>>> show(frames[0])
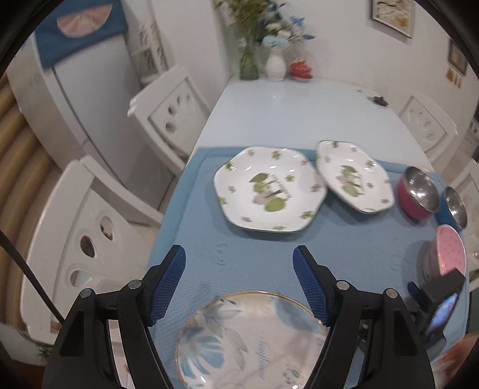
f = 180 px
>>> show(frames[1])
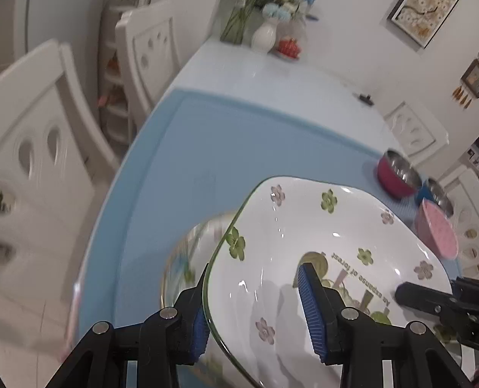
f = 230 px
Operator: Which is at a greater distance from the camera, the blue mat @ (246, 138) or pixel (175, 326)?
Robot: the blue mat @ (246, 138)
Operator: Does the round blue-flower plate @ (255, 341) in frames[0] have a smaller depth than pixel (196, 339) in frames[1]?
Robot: no
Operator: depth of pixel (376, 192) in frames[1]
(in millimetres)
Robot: 404 millimetres
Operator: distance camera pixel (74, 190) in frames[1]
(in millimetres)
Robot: 289 millimetres
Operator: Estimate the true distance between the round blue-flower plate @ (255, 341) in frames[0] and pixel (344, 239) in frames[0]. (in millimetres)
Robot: 203 millimetres
